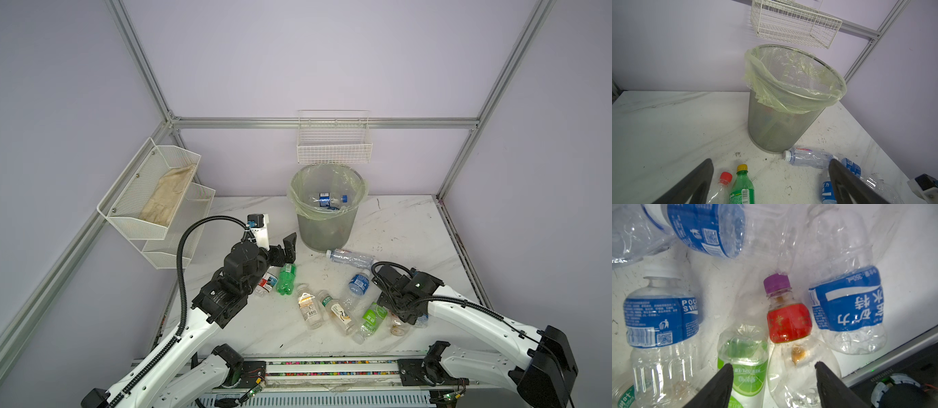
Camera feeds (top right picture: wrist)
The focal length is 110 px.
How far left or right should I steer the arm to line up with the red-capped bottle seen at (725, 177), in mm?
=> left: 123 mm
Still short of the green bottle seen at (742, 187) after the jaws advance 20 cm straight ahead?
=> no
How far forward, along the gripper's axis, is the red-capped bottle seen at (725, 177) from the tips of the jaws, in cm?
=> 13 cm
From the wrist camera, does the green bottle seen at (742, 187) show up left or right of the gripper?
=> left
